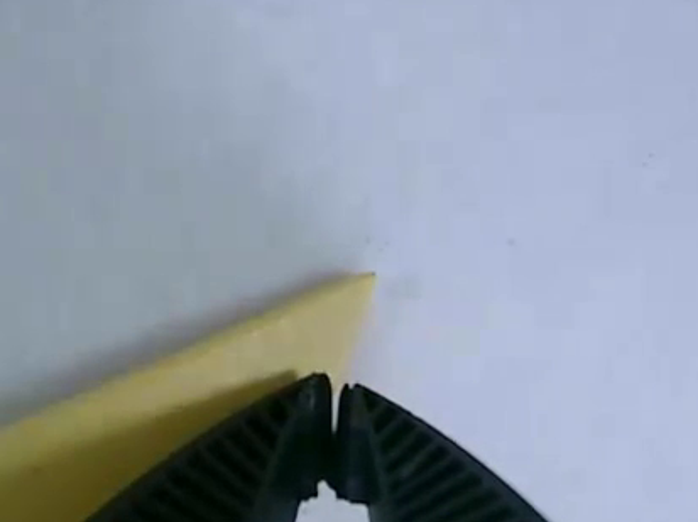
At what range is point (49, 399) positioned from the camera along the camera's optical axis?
0.442ft

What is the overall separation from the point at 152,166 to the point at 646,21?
13.0 centimetres

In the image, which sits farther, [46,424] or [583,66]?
[583,66]

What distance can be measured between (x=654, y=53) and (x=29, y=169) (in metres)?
0.150

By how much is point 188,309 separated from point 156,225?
0.055 feet

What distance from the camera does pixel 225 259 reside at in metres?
0.147

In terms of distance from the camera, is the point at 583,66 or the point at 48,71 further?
the point at 583,66

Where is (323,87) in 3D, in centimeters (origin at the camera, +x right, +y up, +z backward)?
(-0.5, 3.5, -15.5)

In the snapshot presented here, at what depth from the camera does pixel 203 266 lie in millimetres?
145

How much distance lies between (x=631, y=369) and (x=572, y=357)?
1.8cm

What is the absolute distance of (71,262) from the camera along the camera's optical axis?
0.449 feet

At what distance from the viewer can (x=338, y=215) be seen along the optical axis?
0.156m

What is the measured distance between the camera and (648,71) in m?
0.192

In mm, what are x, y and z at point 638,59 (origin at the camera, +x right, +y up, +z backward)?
(72, 50, -191)

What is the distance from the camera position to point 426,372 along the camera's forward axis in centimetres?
16.0

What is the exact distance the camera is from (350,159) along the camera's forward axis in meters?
0.157

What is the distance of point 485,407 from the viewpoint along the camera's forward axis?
16.5 cm

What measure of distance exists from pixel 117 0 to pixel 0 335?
0.063 m

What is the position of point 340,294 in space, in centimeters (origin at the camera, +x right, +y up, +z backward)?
(-0.2, -0.7, -15.1)

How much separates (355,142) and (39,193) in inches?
2.41
